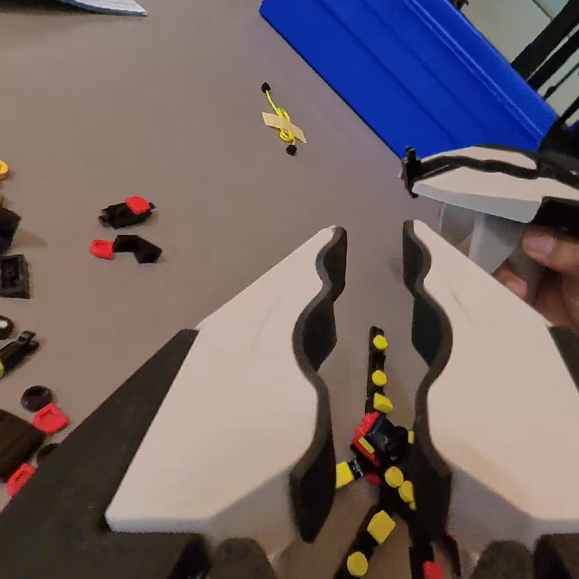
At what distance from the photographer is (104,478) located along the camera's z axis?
75 mm

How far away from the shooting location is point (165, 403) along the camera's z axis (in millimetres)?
85

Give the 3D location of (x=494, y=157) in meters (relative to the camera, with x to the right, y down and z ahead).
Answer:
(0.117, -0.074, 0.272)

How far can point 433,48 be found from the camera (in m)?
0.41

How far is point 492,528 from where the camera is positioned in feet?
0.21

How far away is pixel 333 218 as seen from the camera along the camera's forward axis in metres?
0.34

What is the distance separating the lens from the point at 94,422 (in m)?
0.08

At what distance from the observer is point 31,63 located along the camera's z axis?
27.7cm

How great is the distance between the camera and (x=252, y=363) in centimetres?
9.0

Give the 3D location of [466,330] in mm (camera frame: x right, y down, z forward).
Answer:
(33, 8, 90)

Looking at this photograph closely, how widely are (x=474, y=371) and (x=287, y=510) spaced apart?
0.04 metres

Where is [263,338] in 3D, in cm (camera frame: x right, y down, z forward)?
(-0.3, 0.9, 9.5)

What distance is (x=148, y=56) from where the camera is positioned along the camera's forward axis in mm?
340
